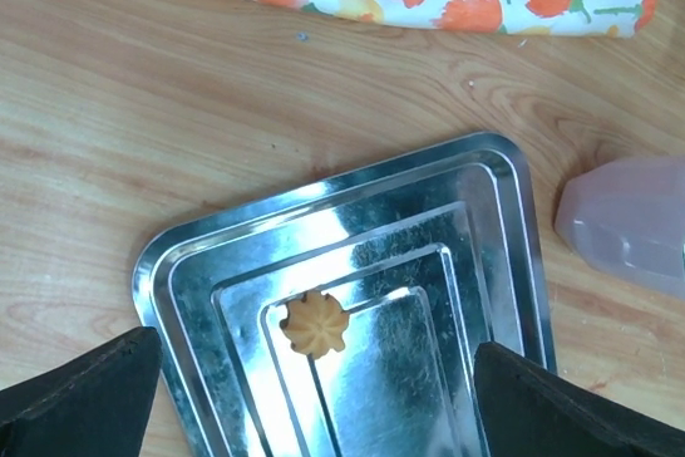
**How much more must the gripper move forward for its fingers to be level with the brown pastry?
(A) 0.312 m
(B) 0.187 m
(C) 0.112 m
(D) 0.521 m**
C

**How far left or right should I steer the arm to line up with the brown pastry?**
0.004 m to the left.

